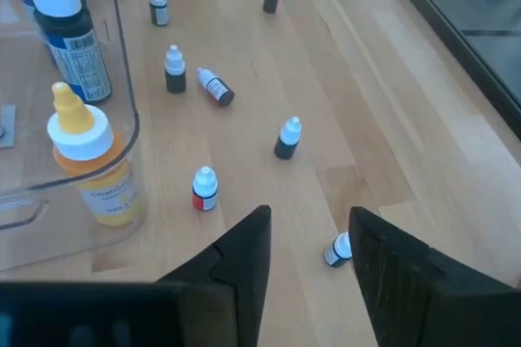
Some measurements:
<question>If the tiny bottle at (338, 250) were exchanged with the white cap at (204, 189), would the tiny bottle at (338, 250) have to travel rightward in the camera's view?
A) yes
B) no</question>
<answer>B</answer>
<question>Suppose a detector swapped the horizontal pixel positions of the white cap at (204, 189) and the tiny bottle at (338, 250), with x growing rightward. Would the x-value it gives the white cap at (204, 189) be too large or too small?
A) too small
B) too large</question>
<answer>B</answer>
